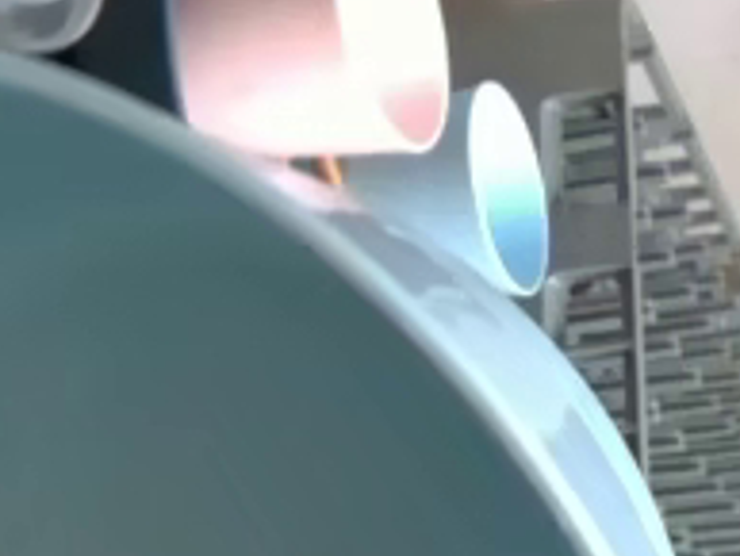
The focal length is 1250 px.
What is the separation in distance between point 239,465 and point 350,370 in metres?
0.018

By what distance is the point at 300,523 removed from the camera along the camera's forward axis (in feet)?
0.415

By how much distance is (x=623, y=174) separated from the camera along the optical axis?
1.932ft

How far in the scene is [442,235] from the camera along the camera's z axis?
0.416 metres

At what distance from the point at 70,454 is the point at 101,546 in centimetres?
1.0

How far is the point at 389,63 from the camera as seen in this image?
38.8 centimetres

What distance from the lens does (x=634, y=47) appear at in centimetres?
67.1

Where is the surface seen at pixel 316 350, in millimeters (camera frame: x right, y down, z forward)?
(-4, 7, 116)

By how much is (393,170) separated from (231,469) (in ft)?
0.985

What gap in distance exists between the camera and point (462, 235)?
16.31 inches

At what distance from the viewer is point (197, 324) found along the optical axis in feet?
0.393

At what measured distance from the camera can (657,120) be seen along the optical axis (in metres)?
0.742

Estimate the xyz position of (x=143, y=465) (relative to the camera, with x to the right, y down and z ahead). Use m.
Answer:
(-0.021, 0.018, 0.130)

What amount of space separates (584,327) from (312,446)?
456mm

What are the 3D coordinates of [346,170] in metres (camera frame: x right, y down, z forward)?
(-0.006, -0.036, 0.431)

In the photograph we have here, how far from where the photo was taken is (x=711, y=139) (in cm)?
104.1
